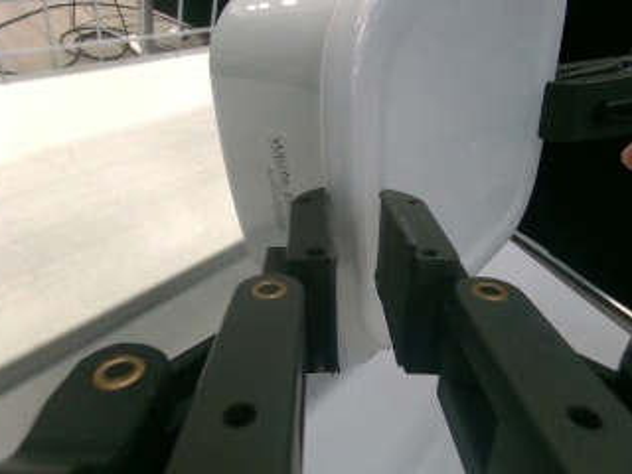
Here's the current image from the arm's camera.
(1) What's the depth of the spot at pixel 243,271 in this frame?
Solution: 411 mm
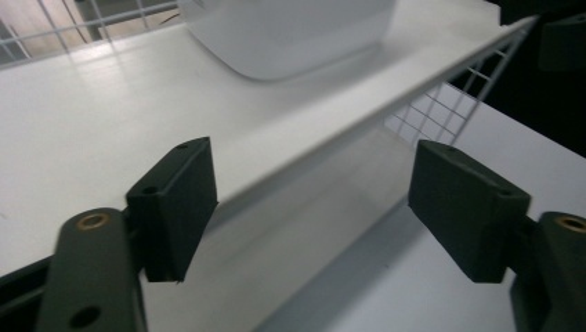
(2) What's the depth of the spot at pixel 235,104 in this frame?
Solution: 184 mm
